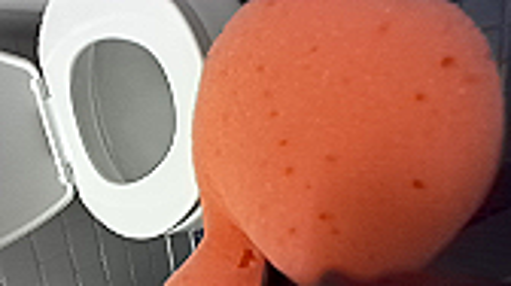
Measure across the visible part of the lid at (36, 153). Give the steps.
Actual span ≈ 27.8 cm
Opposite edges: (36, 74), (36, 226)
Span in the image = 226 - 74 = 152 px
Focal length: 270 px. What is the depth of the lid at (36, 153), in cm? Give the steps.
Depth = focal length × actual span / span in the image = 270 × 27.8 / 152 = 49.4 cm
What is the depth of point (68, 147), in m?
0.492
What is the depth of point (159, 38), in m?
0.215
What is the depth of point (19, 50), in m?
0.673
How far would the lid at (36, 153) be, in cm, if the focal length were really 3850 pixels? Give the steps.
Depth = focal length × actual span / span in the image = 3850 × 27.8 / 152 = 704.1 cm
